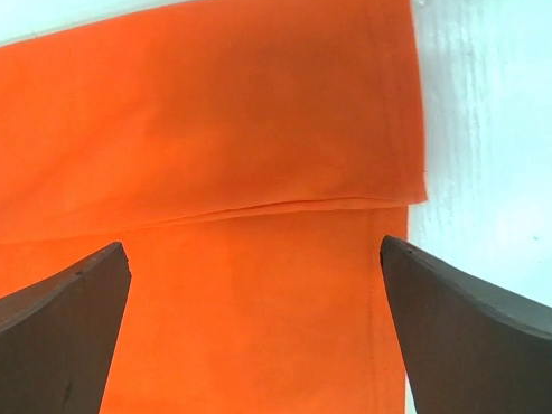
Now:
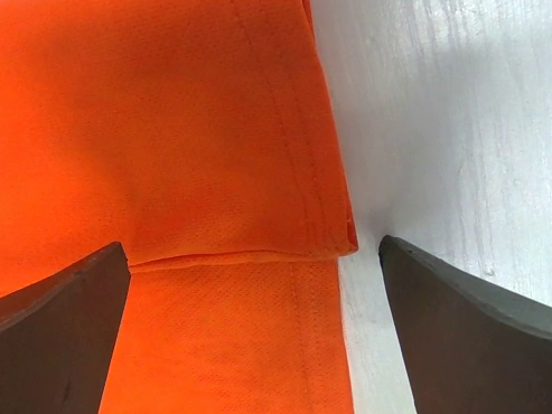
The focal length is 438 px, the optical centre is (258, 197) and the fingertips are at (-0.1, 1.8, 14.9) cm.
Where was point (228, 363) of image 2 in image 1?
[306, 303]
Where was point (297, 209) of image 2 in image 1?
[387, 163]
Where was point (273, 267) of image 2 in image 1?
[357, 214]
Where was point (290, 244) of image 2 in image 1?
[375, 192]
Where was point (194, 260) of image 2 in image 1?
[295, 205]
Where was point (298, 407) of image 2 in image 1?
[360, 347]
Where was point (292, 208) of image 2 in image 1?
[383, 163]
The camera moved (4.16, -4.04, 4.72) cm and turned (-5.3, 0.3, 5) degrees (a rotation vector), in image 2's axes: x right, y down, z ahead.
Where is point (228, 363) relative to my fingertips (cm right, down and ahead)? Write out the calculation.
In image 1: (306, 303)
Lens distortion: small
Without the rotation = (306, 303) rotated by (5.3, -0.3, -5) degrees = (310, 257)
Shift in y = 257 - 363 = -106 px
Pixels from centre = 257 - 197 = 60 px
Depth = (focal length × move down - pixels from centre × move ahead) / shift = (438 × (-4.04) - 60 × 4.72) / (-106) = (-1769.52 - 283.2) / (-106) = -2052.72 / (-106) = 19.4 cm
Right of the camera = (x - centre x) × depth / focal length = (228 - 258) × 19.4 / 438 = -1.3 cm
Down from the camera = (y - centre y) × depth / focal length = (363 - 197) × 19.4 / 438 = 7.4 cm
From the fingertips = (right, down, depth) - fingertips = (-1.3, 7.4, 19.4) - (-0.1, 1.8, 14.9) = (-1.2, 5.6, 4.5) cm
Between the fingers? no
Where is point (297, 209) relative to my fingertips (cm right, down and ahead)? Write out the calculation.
In image 1: (387, 163)
Lens distortion: small
Without the rotation = (387, 163) rotated by (5.3, -0.3, -5) degrees = (381, 111)
Shift in y = 111 - 209 = -98 px
Pixels from centre = 111 - 197 = -86 px
Depth = (focal length × move down - pixels from centre × move ahead) / shift = (438 × (-4.04) - (-86) × 4.72) / (-98) = (-1769.52 - (-405.92)) / (-98) = -1363.6 / (-98) = 13.9 cm
Right of the camera = (x - centre x) × depth / focal length = (297 - 258) × 13.9 / 438 = 1.2 cm
Down from the camera = (y - centre y) × depth / focal length = (209 - 197) × 13.9 / 438 = 0.4 cm
From the fingertips = (right, down, depth) - fingertips = (1.2, 0.4, 13.9) - (-0.1, 1.8, 14.9) = (1.3, -1.4, -1.0) cm
Between the fingers? maybe
